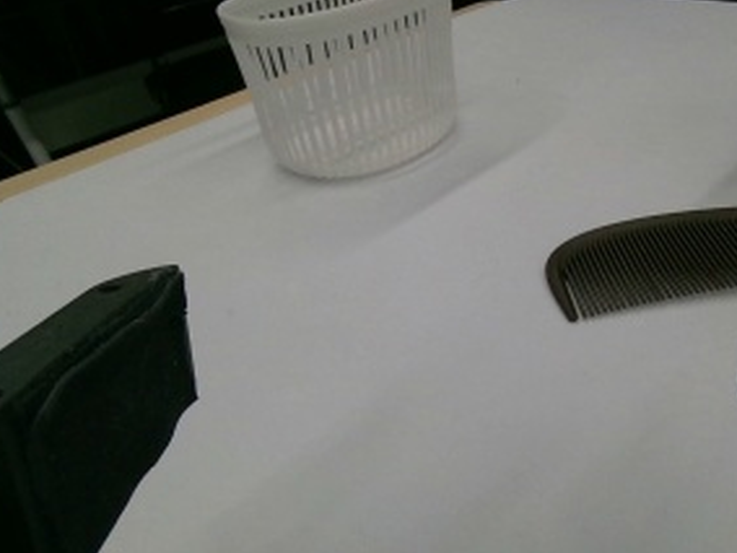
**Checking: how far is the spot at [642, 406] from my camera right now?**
18.0 centimetres

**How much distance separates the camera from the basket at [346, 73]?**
30.4 centimetres

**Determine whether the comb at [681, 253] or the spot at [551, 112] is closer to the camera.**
the comb at [681, 253]

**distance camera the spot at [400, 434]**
18.9 centimetres

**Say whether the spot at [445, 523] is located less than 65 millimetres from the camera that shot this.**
no

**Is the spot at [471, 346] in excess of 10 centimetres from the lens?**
yes

